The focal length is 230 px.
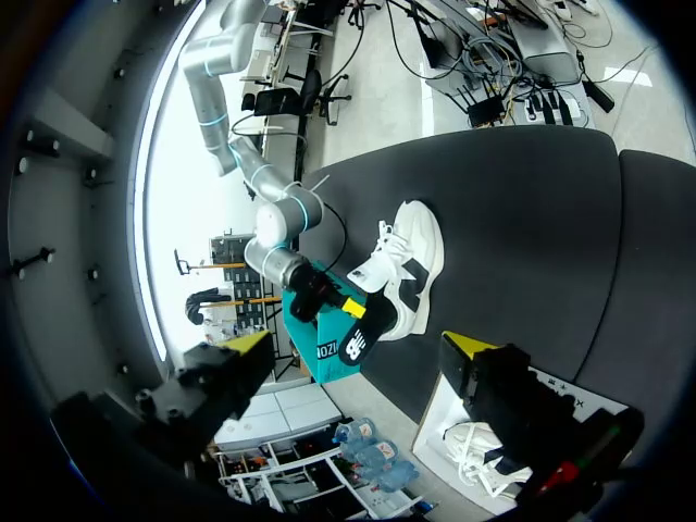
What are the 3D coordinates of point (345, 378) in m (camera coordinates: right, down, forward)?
(-0.099, 1.533, 2.557)

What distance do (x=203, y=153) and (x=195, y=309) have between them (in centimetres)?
210.4

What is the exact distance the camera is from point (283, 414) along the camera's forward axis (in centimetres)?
248.3

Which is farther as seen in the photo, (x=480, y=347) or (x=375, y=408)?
(x=375, y=408)

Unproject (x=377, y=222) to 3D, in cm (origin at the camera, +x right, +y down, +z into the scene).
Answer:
(6.5, -8.8, 59.7)

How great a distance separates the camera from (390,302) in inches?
16.72

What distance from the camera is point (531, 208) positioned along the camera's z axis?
26.2 centimetres

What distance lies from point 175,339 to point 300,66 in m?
4.91

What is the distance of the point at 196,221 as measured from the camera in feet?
8.69

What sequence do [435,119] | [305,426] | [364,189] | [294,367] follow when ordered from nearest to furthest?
[364,189] < [435,119] < [305,426] < [294,367]

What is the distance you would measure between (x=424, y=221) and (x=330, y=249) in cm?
50.2

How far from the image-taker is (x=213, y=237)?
2641 mm

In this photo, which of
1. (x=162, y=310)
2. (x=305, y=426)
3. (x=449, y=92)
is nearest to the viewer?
(x=449, y=92)

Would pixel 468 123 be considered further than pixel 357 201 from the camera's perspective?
Yes

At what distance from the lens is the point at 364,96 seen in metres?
1.82

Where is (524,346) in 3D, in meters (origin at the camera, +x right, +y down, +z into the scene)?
(0.276, 0.146, 0.271)

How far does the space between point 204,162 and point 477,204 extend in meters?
3.39

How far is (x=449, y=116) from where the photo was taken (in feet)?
3.65

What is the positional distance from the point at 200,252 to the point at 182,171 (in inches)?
47.91

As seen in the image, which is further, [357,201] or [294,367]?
[294,367]

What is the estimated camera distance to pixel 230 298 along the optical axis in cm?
266.5

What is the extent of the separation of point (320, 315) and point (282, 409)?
3.00 metres

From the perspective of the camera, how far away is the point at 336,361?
2.120 ft
